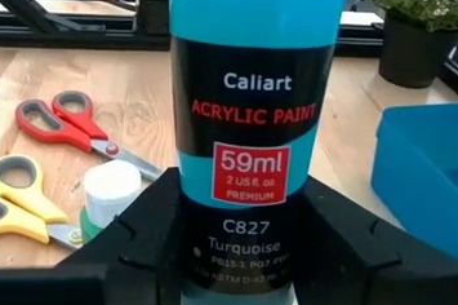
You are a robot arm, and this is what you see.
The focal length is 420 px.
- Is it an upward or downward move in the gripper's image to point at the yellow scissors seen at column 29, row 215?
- Down
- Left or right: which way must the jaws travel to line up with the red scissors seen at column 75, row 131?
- Left
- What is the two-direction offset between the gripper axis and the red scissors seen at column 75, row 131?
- Left 11.5 cm and down 9.1 cm
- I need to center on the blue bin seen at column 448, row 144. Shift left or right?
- Right
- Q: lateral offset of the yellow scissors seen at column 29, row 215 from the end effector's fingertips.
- Left 12.3 cm
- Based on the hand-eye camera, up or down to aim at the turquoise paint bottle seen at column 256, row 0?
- Up
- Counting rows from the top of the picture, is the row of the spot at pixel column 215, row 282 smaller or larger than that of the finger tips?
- Larger
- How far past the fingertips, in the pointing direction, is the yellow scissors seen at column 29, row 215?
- 15.0 cm
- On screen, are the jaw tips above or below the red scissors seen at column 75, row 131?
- Below
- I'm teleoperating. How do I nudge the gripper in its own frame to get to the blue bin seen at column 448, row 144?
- Right 21.3 cm, down 9.6 cm and forward 23.4 cm
